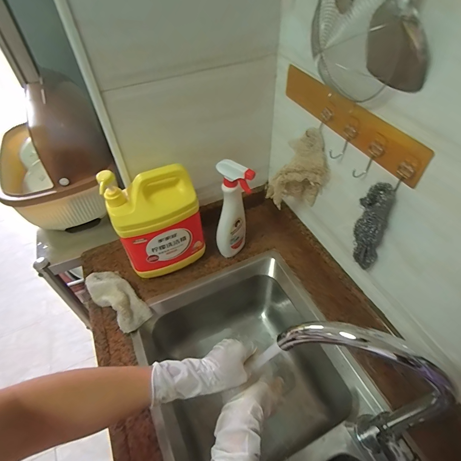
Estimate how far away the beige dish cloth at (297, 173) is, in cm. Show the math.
Edge pixels: (320, 130), (277, 208)
Physical size ~ 18.6 cm
Apparent size = sqrt((320 - 277)**2 + (208 - 130)**2) = 89 px
Focal length ~ 300 px
Distance from the camera = focal length * physical size / apparent size = 300 * 18.6 / 89 = 62.7 cm
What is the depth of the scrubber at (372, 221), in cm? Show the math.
Edge pixels: (386, 182), (360, 267)
Physical size ~ 15.2 cm
Apparent size = sqrt((386 - 360)**2 + (267 - 182)**2) = 89 px
Distance from the camera = focal length * physical size / apparent size = 300 * 15.2 / 89 = 51.2 cm
